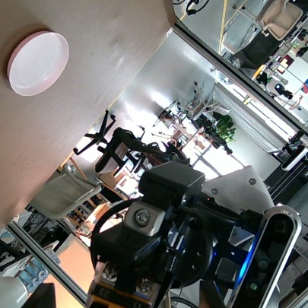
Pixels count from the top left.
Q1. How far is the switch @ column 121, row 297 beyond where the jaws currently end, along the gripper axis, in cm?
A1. ~7.6 centimeters.

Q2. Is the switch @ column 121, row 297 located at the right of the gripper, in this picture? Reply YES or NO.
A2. NO.

